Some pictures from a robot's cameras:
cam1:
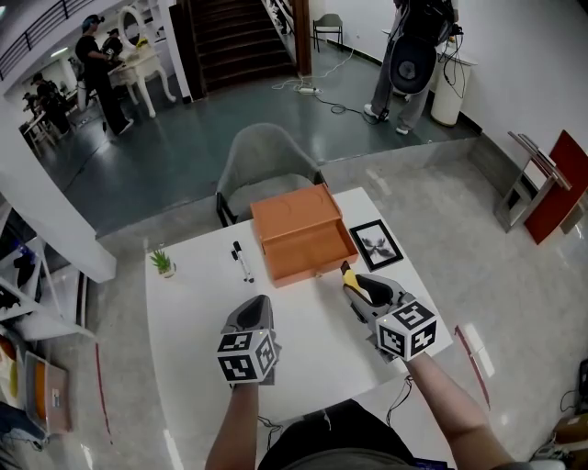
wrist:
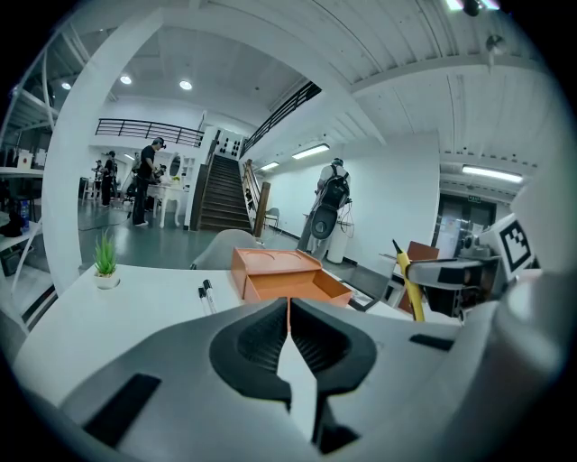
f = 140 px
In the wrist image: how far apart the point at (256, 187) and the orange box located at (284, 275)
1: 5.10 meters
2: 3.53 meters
2
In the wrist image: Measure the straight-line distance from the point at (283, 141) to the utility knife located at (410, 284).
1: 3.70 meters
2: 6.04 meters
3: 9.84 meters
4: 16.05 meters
1
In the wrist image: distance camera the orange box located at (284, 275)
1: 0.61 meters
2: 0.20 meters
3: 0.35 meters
3
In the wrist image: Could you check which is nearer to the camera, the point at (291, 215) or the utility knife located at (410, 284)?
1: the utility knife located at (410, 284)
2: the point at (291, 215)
1
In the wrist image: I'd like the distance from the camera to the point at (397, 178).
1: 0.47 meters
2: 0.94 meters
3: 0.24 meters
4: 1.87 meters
4
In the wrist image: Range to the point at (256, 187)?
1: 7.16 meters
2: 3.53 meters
2
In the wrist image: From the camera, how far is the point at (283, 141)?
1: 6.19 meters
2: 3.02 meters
2
